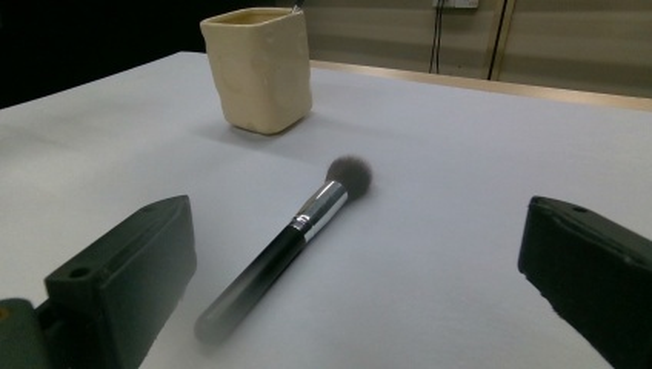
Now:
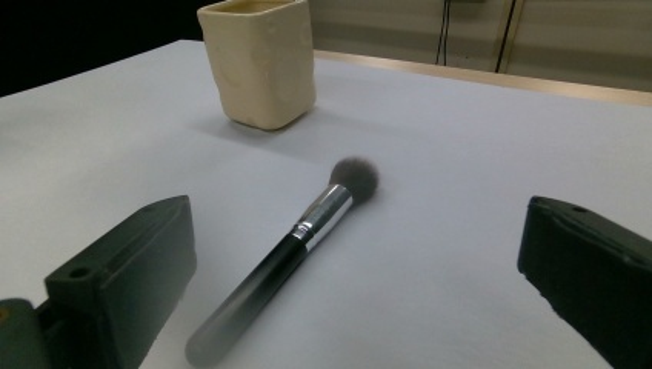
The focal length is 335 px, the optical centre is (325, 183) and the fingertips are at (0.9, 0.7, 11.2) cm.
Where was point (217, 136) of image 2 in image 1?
[218, 140]
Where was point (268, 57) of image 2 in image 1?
[267, 65]
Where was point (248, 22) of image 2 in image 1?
[248, 32]
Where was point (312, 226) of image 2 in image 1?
[310, 219]
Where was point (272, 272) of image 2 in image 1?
[273, 260]
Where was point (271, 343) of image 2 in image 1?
[273, 324]
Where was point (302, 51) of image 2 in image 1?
[299, 59]
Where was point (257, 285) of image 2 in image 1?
[259, 271]
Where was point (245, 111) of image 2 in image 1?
[245, 116]
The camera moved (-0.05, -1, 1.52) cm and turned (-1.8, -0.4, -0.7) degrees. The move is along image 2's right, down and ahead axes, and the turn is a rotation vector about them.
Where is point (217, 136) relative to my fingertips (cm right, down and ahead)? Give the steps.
Same point in image 1: (218, 140)
Lens distortion: small
Corrected for the turn = (218, 140) rotated by (1.8, 0.4, 0.7) degrees = (221, 128)
Disparity in y = 128 - 136 = -8 px, too small to triangulate
Estimated depth: about 33.3 cm
Right of the camera = (x - centre x) * depth / focal length = (217 - 325) * 33.3 / 335 = -10.7 cm
Down from the camera = (y - centre y) * depth / focal length = (136 - 183) * 33.3 / 335 = -4.7 cm
From the fingertips = (right, down, depth) - fingertips = (-10.7, -4.7, 33.3) - (0.9, 0.7, 11.2) = (-11.6, -5.4, 22.1) cm
If I closed now, would that point be between the fingertips? no
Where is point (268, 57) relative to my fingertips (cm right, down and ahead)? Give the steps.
Same point in image 1: (267, 65)
Lens distortion: small
Corrected for the turn = (267, 65) rotated by (1.8, 0.4, 0.7) degrees = (270, 52)
Disparity in y = 52 - 57 = -5 px, too small to triangulate
Estimated depth: about 28.4 cm
Right of the camera = (x - centre x) * depth / focal length = (268 - 325) * 28.4 / 335 = -4.8 cm
Down from the camera = (y - centre y) * depth / focal length = (57 - 183) * 28.4 / 335 = -10.7 cm
From the fingertips = (right, down, depth) - fingertips = (-4.8, -10.7, 28.4) - (0.9, 0.7, 11.2) = (-5.7, -11.4, 17.2) cm
If I closed now, would that point be between the fingertips? no
